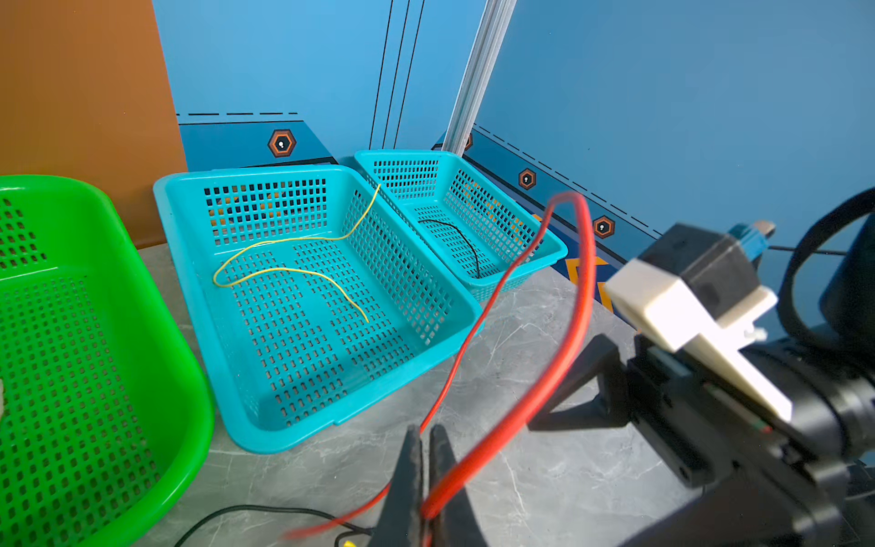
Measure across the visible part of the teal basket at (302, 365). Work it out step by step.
True size ≈ 25.6 cm
Opposite edges: (193, 323), (427, 249)
Apparent size = √((427 − 193)² + (323 − 249)²) = 245 px
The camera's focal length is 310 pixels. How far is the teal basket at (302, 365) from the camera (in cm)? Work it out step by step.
Distance from the camera = focal length × true size ÷ apparent size = 310 × 25.6 ÷ 245 = 32.4 cm
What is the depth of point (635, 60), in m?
0.532
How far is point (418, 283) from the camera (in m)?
0.416
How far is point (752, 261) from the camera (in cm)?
13.9
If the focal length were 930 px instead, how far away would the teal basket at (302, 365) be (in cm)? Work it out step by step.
Distance from the camera = focal length × true size ÷ apparent size = 930 × 25.6 ÷ 245 = 97.2 cm
